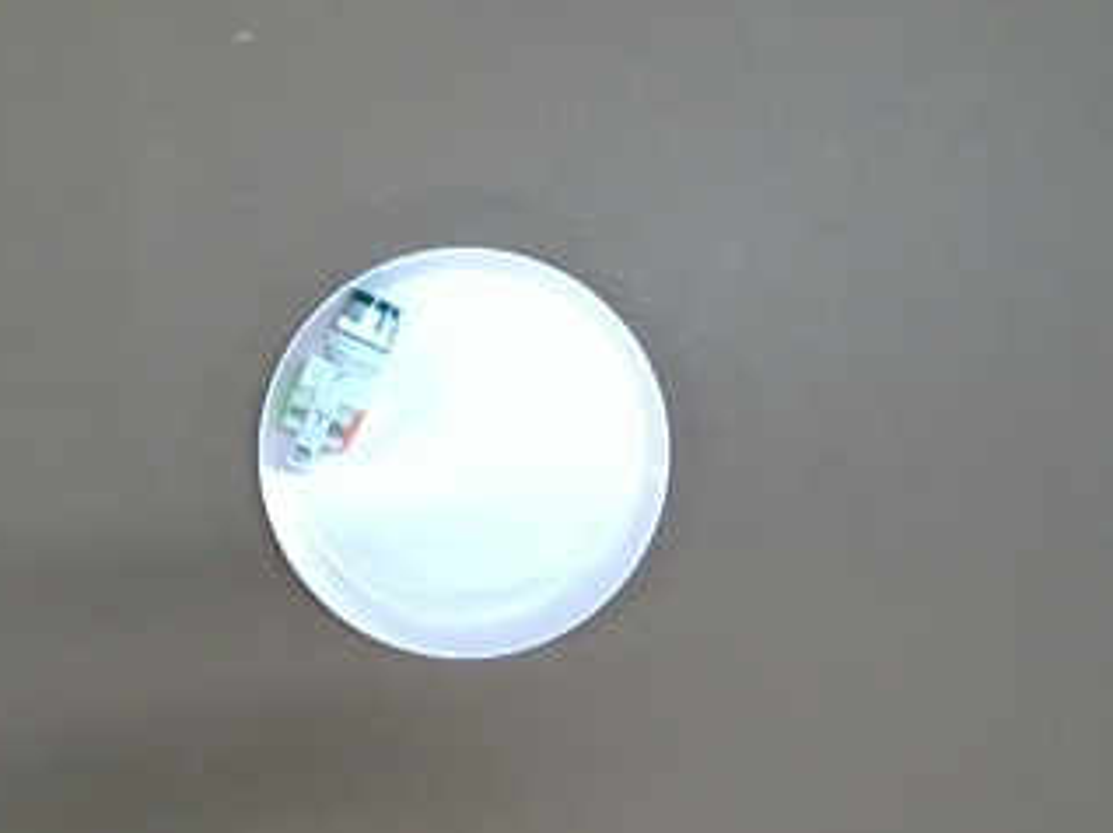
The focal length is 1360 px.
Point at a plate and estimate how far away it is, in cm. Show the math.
Position in the image: (491, 505)
Endpoints: (260, 453), (670, 453)
Apparent size = 670 - 260 = 410 px
Real size ~ 18.4 cm
Depth = focal length * real size / apparent size = 1360 * 18.4 / 410 = 61.0 cm
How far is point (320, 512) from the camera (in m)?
0.620
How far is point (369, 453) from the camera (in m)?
0.621
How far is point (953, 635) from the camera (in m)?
0.631
